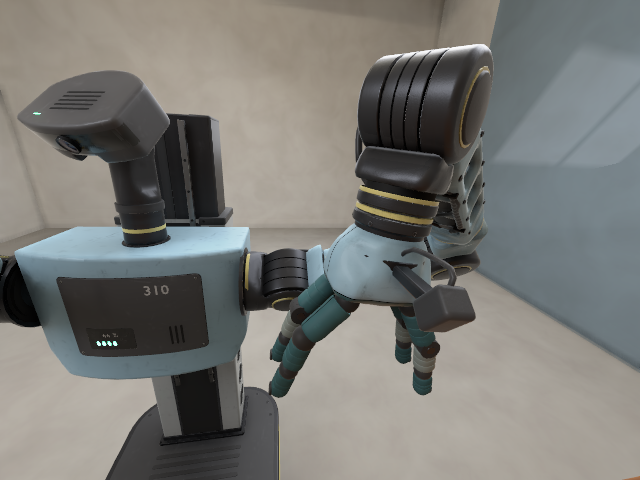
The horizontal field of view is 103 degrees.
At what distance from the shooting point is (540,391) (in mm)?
1235

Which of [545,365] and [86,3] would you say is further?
[86,3]

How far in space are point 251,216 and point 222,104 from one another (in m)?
1.383

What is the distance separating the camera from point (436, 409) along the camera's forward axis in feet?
3.679

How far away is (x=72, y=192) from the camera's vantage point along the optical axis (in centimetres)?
304.7

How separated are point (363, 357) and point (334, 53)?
3276 millimetres

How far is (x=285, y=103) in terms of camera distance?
10.150 ft

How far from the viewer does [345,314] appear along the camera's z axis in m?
0.184

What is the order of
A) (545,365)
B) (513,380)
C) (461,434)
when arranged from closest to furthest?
1. (461,434)
2. (513,380)
3. (545,365)

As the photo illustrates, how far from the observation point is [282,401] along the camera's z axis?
3.683ft

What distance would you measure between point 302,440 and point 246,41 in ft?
11.788

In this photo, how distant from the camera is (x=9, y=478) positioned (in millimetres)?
825

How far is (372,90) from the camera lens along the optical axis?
16.3 cm

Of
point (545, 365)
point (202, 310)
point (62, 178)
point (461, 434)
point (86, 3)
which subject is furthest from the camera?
point (62, 178)

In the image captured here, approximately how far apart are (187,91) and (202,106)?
0.205 meters

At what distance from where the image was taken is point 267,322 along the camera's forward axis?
1.628m

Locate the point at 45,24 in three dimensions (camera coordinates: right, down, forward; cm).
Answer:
(-273.2, -214.5, 252.4)

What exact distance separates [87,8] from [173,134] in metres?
3.587

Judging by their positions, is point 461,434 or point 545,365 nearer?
point 461,434

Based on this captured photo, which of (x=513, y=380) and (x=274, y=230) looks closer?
(x=513, y=380)

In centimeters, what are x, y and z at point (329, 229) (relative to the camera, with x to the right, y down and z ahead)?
(13.6, -15.1, 364.2)

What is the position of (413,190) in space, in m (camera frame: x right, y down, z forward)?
(0.061, -0.032, 0.166)

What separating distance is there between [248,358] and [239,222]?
242.4cm
